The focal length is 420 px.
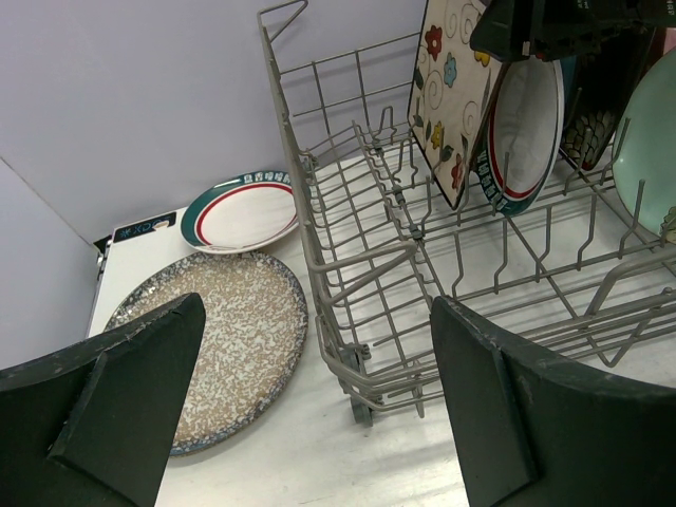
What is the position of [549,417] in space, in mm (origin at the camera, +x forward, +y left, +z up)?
(67, -36, -26)

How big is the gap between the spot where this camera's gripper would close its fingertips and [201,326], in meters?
0.042

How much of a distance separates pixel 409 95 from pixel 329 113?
0.125 m

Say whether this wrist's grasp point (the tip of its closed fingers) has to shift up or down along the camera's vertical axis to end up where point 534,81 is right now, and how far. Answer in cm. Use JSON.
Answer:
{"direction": "up", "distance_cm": 17.9}

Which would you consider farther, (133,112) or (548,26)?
(133,112)

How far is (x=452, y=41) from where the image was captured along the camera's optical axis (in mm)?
459

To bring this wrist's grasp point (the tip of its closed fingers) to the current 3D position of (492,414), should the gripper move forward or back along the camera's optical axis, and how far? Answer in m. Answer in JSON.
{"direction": "back", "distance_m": 0.058}

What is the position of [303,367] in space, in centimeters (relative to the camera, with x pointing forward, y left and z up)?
(45.9, 2.9, -12.1)

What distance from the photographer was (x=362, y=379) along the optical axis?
0.292m

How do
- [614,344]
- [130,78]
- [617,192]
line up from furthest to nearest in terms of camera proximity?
[130,78] → [617,192] → [614,344]

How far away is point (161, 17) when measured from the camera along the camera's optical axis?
493mm

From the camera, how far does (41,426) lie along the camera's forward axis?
69mm

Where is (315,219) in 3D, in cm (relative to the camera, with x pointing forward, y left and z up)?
(59.3, 2.1, 5.5)

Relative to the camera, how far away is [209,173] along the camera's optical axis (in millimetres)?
667

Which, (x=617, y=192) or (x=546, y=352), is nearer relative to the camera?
(x=546, y=352)

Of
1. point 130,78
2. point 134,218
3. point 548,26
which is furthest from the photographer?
point 134,218

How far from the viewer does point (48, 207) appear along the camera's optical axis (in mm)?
627

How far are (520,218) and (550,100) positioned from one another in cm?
17.6

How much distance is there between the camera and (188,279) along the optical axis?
22.64 inches

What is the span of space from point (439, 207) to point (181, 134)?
38.7cm

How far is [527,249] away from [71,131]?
61.0 cm

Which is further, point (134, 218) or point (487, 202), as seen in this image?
point (134, 218)

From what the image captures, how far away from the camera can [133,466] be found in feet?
0.326

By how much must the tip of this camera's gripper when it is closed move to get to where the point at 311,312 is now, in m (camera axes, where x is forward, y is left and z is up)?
(0.352, 0.017, -0.049)

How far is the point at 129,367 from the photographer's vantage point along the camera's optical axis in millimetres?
97

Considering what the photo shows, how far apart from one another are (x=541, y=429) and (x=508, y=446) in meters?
0.016

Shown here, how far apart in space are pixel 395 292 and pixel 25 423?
1.448 feet
